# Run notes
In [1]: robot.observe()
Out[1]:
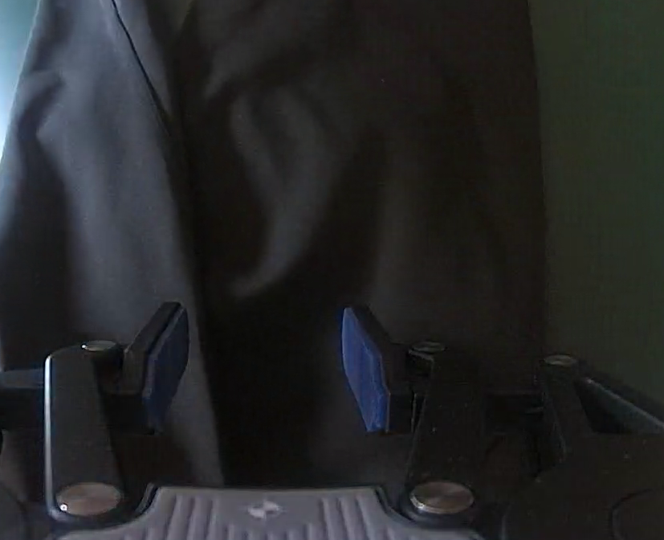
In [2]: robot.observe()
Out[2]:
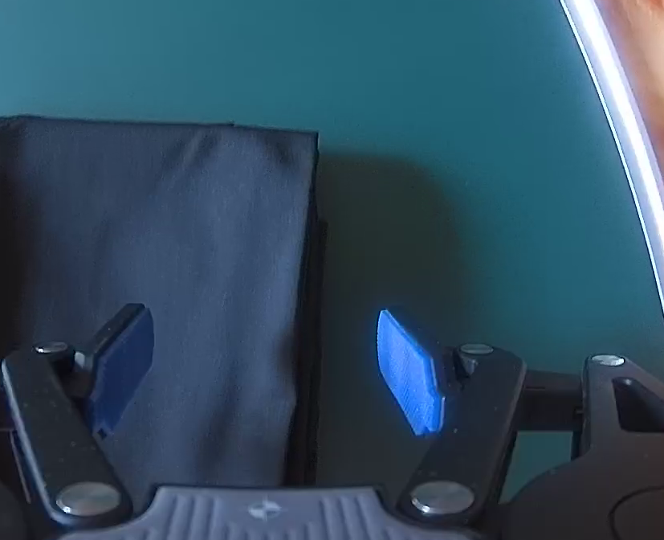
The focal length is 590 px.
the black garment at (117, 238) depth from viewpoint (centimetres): 18.4
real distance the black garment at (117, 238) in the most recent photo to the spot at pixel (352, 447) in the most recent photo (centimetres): 10.9
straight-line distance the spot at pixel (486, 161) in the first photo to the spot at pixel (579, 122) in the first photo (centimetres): 4.0
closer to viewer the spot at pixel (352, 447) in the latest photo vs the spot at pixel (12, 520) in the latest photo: spot at pixel (12, 520) in the latest photo
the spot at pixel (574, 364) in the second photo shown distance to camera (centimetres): 22.4
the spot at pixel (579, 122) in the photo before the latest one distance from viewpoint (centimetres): 19.7
